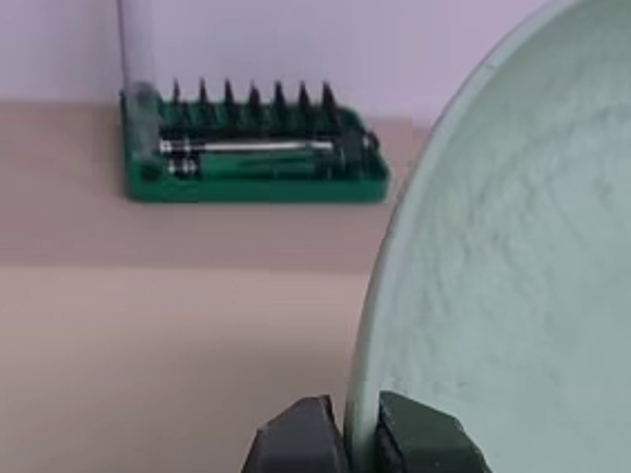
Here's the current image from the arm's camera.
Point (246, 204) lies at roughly 51.4 cm from the camera.
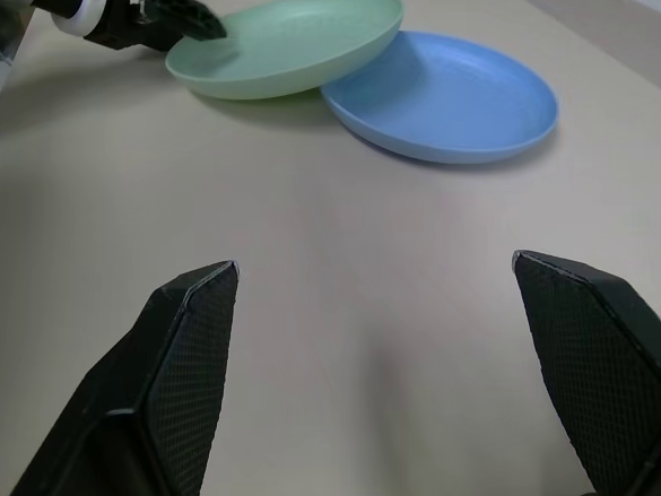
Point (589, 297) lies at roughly 7.2 cm from the camera.
